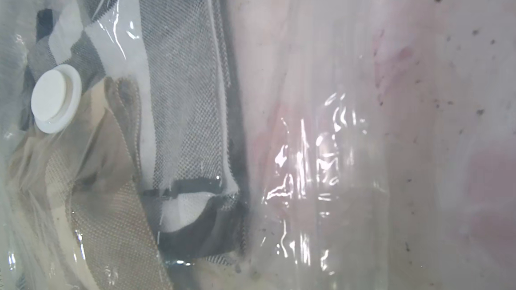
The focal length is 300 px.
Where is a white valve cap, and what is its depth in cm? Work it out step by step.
Location: (56, 94)
Edges: (45, 132), (65, 64)
Span in the image = sqrt((65 - 45)**2 + (132 - 64)**2) = 71 px
Real span ~ 5.1 cm
Distance = focal length * real span / span in the image = 300 * 5.1 / 71 = 21.5 cm
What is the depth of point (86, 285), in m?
0.208
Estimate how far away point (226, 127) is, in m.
0.176
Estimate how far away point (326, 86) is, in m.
0.131
